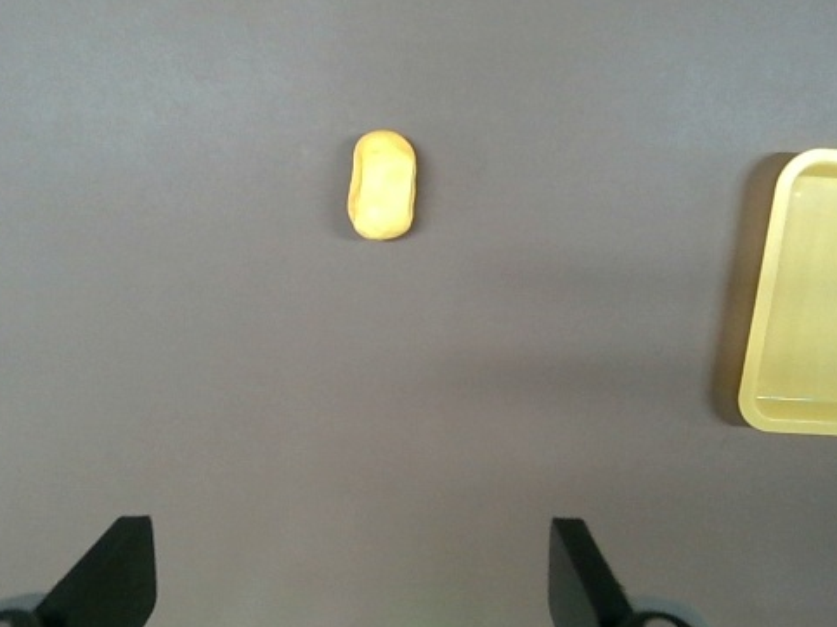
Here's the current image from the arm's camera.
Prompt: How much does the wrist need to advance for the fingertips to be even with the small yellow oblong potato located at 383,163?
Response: 411mm

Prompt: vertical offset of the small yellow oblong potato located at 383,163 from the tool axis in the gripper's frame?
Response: up 148mm

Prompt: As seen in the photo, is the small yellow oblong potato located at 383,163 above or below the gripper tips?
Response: above

